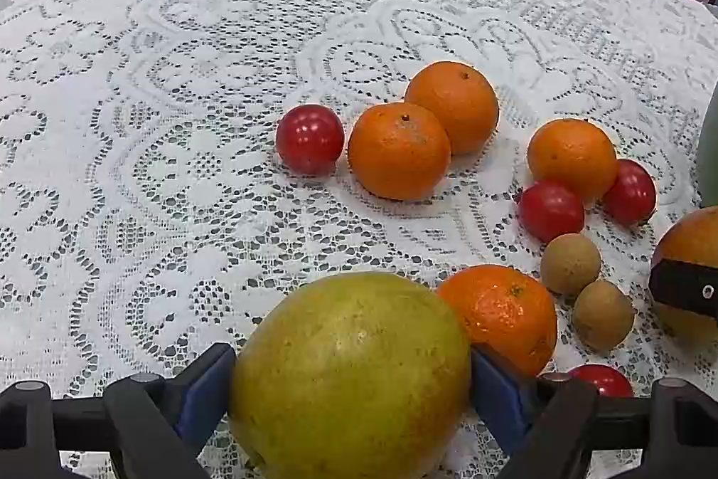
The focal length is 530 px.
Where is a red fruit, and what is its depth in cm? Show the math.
Location: (311, 136)
Opposite edges: (309, 104), (309, 175)
Size in the image = 175 - 104 = 71 px
Real size ~ 3.1 cm
Depth = focal length * real size / size in the image = 530 * 3.1 / 71 = 23.1 cm
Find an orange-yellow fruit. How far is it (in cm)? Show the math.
Location: (453, 91)
Opposite edges: (426, 67), (489, 138)
Size in the image = sqrt((489 - 426)**2 + (138 - 67)**2) = 95 px
Real size ~ 4.5 cm
Depth = focal length * real size / size in the image = 530 * 4.5 / 95 = 25.1 cm
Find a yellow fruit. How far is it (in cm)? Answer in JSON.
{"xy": [571, 261], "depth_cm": 20.8}
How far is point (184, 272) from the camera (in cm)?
19.6
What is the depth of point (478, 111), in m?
0.241
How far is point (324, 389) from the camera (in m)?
0.116
